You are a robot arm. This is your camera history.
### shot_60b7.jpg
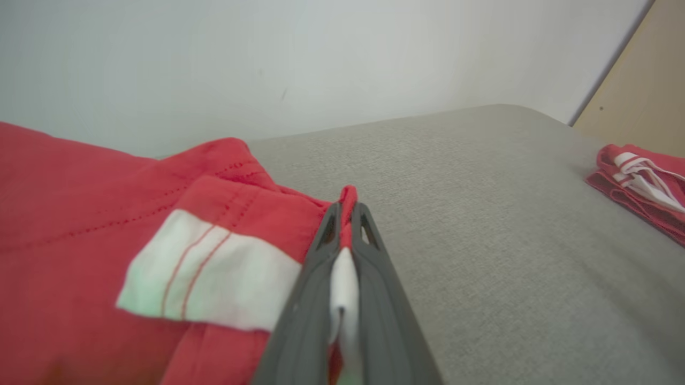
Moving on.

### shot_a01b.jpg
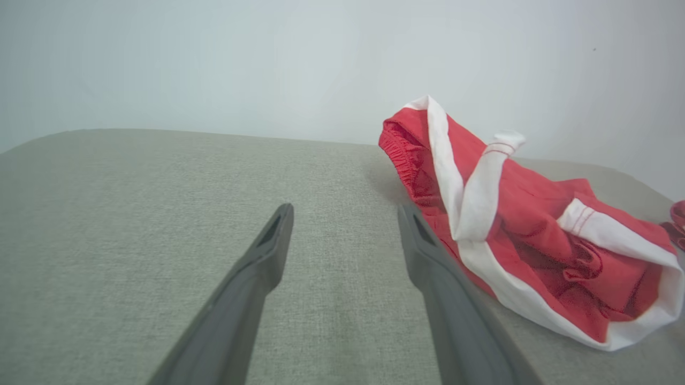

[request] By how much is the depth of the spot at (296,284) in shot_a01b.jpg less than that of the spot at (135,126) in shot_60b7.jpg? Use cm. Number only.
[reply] 15.6
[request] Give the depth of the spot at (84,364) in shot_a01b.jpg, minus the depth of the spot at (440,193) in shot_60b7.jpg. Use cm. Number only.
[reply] -14.0
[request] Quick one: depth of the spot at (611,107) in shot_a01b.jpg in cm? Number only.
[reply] 58.1
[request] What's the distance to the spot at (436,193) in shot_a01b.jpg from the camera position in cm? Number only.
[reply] 23.5
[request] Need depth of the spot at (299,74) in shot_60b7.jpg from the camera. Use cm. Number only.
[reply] 40.7
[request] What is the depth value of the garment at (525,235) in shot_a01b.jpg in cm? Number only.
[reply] 18.1
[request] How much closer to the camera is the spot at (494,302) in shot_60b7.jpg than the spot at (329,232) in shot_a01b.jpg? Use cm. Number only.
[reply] 4.1
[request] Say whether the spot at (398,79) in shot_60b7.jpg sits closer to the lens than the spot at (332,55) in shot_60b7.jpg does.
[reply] No.
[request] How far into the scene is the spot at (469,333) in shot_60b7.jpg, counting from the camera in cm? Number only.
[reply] 15.9
